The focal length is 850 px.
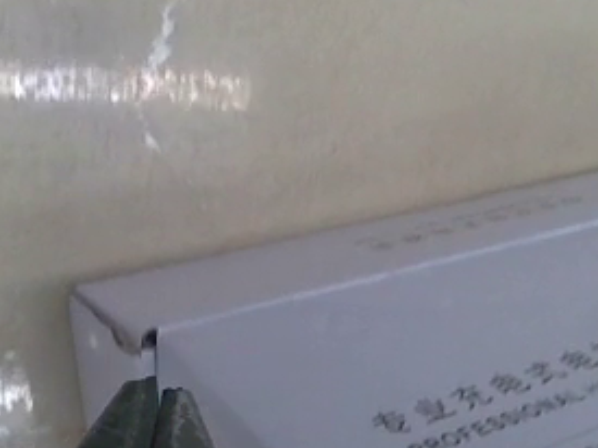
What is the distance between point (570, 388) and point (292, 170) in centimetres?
12.8

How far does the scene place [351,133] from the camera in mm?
304

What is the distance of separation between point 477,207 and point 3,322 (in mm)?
174

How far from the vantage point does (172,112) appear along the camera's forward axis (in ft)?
0.874

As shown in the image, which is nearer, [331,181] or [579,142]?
[331,181]

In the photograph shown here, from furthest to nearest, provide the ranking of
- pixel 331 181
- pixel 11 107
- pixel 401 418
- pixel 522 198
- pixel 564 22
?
pixel 564 22 > pixel 522 198 > pixel 331 181 > pixel 11 107 > pixel 401 418

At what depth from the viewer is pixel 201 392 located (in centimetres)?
19.1

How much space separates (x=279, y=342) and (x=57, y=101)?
0.330ft

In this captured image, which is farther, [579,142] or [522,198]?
[579,142]

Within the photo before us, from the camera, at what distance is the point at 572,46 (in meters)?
0.356

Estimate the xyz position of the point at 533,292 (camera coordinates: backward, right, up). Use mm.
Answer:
(-240, 64, -19)

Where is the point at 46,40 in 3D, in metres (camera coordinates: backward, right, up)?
(-0.241, -0.073, 0.053)

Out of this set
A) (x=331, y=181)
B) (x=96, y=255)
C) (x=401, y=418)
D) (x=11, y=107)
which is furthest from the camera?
(x=331, y=181)

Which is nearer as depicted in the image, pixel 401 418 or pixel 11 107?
pixel 401 418

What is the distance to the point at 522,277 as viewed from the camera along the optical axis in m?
0.249

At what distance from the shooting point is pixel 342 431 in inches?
6.91

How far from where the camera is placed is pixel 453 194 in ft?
1.099

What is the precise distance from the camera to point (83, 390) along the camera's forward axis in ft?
0.855

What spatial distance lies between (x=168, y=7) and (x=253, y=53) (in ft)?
0.108

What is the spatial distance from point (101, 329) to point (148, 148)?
0.063 m

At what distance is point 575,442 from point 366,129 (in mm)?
155

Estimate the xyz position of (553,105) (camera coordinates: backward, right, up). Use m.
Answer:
(-0.356, 0.101, 0.047)

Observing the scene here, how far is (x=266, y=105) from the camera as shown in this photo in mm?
284
